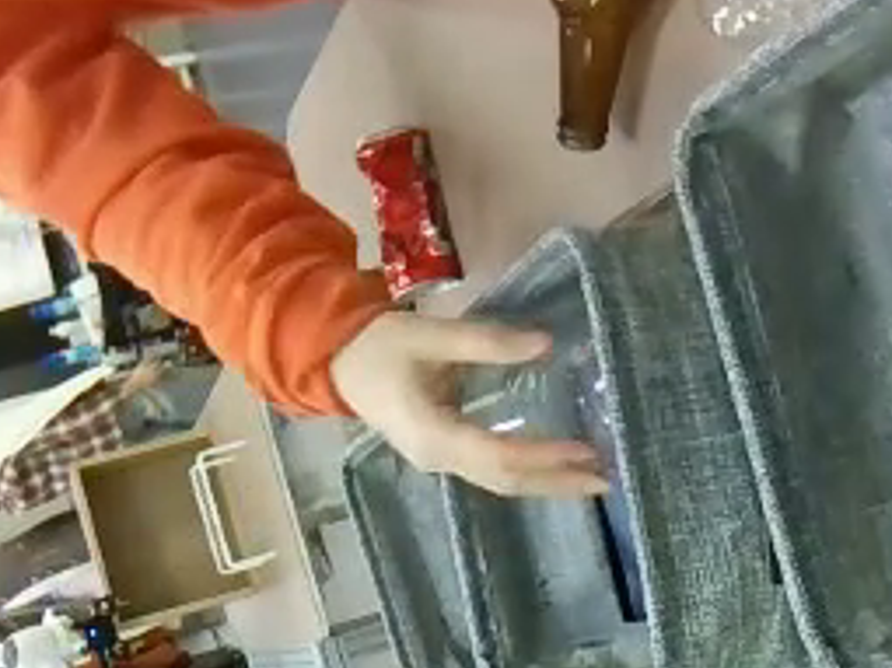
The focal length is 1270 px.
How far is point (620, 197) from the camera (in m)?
0.672
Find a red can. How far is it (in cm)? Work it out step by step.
Pixel: (407, 204)
Opposite edges: (388, 136), (426, 285)
Size in the image = √((426 − 388)² + (285 − 136)²) = 154 px
Physical size ≈ 11.5 cm
Distance = focal length × physical size / size in the image = 1270 × 11.5 / 154 = 94.8 cm
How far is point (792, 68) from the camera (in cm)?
39.7
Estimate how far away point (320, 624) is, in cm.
242.6
